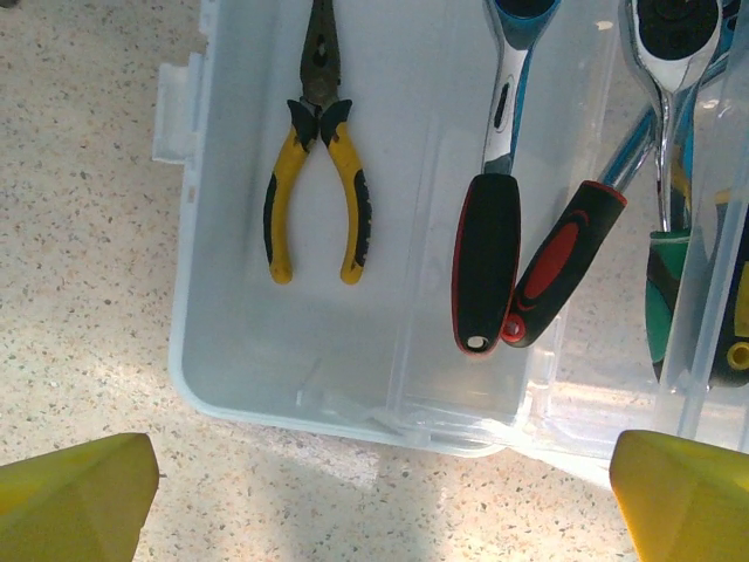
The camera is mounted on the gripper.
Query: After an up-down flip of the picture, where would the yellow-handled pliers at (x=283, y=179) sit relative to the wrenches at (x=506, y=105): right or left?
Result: left
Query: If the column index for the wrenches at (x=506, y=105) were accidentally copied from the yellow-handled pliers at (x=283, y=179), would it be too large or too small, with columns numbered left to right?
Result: too small
